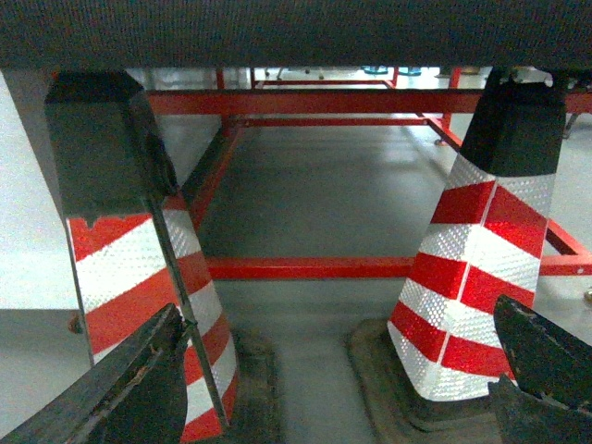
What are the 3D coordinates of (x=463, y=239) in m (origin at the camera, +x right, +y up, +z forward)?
(0.235, -0.012, 0.551)

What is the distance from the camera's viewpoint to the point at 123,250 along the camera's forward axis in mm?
445

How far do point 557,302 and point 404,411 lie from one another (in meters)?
0.598

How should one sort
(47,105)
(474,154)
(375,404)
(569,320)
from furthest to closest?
(569,320)
(375,404)
(474,154)
(47,105)

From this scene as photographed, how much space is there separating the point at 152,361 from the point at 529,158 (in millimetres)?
544

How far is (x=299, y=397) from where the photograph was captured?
0.771 m

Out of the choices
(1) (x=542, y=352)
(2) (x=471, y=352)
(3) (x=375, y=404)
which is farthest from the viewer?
(3) (x=375, y=404)

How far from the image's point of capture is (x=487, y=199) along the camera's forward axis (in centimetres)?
51.2

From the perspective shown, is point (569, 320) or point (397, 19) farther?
point (569, 320)

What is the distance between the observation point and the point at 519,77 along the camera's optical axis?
48.7 centimetres

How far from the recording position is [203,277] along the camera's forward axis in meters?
0.573

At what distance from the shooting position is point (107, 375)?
0.238ft

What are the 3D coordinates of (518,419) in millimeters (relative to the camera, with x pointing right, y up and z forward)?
(49, -43, 85)

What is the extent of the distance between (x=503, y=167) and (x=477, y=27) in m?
0.400

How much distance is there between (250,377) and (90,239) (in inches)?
17.32

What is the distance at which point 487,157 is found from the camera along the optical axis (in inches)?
19.93

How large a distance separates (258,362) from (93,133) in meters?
0.553

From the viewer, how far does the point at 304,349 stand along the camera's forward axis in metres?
0.875

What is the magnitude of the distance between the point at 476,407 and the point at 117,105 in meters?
0.745

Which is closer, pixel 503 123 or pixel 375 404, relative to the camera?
pixel 503 123

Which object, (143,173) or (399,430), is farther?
(399,430)

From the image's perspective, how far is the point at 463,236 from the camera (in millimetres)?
551

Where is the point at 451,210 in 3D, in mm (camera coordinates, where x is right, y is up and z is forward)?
(230, 32, 583)
